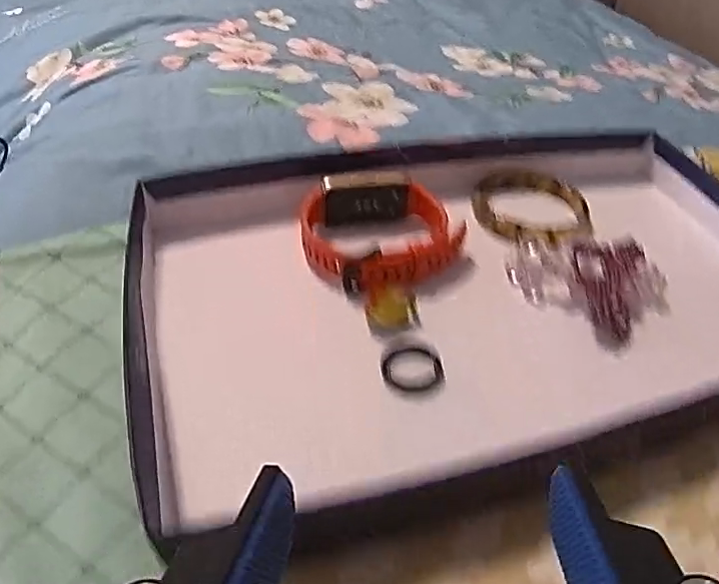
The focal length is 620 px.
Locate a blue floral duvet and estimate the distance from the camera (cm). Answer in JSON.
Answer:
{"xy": [212, 14], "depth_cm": 80.8}

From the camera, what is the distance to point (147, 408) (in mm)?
183

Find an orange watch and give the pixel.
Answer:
[378,239]

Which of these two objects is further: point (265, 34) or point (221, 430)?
point (265, 34)

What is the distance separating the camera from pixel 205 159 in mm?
479

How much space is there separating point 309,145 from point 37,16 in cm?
81.5

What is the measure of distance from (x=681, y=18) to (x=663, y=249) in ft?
7.506

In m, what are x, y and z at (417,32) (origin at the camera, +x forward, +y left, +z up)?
(0.939, -0.086, 0.422)

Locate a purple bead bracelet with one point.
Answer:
(608, 280)

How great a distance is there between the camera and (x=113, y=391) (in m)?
0.218

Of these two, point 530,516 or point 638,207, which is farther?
point 638,207

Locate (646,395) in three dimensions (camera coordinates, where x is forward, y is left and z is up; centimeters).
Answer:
(21.7, -11.0, -3.9)

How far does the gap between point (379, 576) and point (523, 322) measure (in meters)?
0.126

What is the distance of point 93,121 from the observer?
1.699ft

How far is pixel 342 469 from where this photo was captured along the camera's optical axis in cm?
19.3

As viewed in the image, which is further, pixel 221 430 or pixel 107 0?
pixel 107 0

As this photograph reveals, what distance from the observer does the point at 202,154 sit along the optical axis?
0.482 m

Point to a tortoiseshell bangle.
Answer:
(530,204)

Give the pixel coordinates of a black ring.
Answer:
[411,370]

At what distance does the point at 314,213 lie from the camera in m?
0.281

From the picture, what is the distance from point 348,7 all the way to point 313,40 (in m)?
0.306

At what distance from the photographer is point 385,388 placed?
22.1cm
